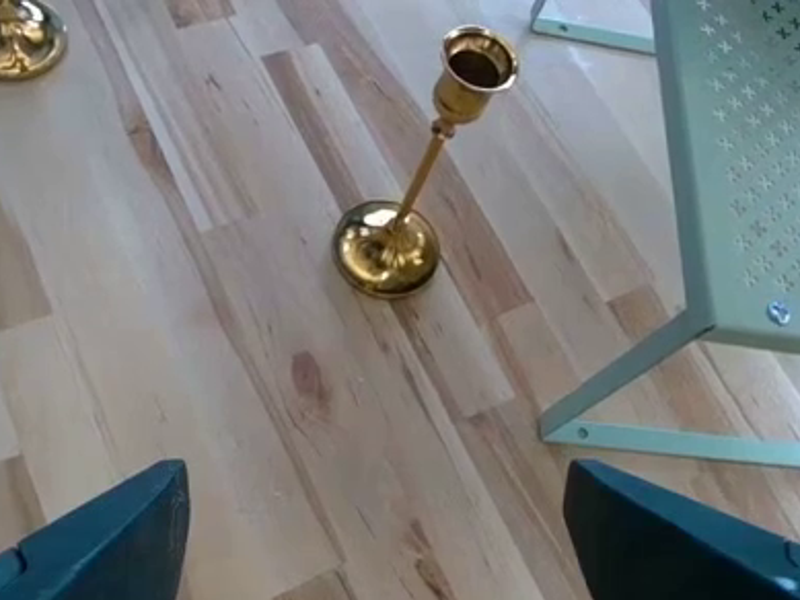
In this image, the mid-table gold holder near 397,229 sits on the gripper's right.
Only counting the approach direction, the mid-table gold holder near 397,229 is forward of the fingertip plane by 30.4 centimeters.
